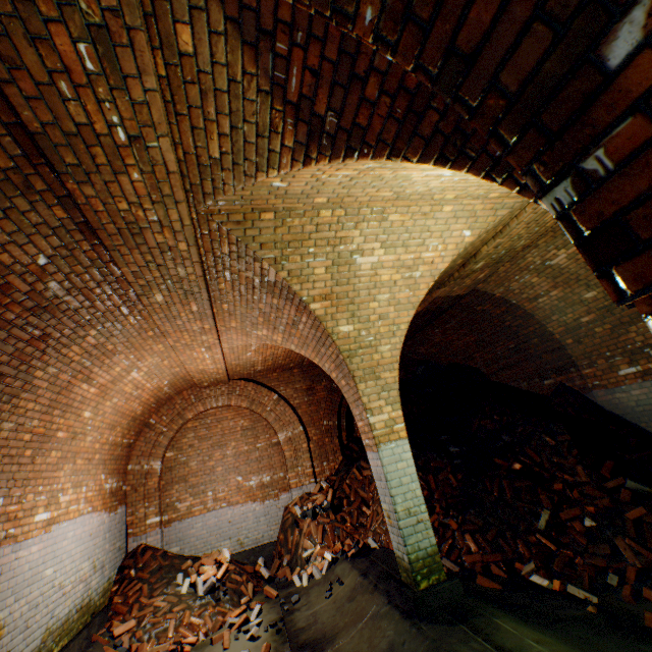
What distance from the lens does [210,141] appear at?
2438mm

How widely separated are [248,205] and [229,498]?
26.4ft

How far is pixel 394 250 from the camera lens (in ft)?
13.7

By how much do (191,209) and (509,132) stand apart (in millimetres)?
2863

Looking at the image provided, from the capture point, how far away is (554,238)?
5.30m

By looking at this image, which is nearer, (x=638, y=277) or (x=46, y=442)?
(x=638, y=277)

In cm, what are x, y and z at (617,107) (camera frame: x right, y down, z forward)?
(65, -49, 72)

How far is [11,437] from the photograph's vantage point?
13.0 feet

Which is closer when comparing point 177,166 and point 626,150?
point 626,150

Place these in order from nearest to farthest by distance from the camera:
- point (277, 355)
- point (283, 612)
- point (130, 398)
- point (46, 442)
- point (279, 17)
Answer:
point (279, 17), point (46, 442), point (283, 612), point (130, 398), point (277, 355)

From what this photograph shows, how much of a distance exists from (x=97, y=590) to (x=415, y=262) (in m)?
7.91

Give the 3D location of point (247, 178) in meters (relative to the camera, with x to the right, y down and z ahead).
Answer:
(-0.66, -1.23, 2.71)

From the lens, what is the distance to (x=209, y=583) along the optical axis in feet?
20.9

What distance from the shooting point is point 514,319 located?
286 inches

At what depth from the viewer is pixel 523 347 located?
7605 millimetres

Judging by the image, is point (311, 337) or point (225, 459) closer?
point (311, 337)

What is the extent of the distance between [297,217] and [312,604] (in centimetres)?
607

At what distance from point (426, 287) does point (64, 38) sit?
13.7 feet

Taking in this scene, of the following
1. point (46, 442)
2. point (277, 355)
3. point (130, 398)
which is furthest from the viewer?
point (277, 355)

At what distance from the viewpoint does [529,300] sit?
21.9 ft

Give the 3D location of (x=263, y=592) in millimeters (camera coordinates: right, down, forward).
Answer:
(-1314, 5586, 6836)

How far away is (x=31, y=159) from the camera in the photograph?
2.29 m

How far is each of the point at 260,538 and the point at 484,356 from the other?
752 centimetres
